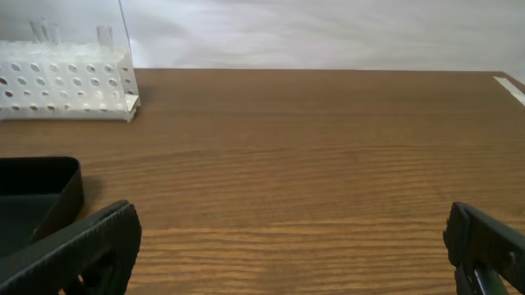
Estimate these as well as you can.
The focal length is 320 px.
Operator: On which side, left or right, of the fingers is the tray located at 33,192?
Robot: left
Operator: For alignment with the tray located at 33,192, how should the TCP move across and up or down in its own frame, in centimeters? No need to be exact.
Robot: left 27 cm, then down 14 cm
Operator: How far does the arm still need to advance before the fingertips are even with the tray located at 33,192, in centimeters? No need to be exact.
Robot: 17 cm
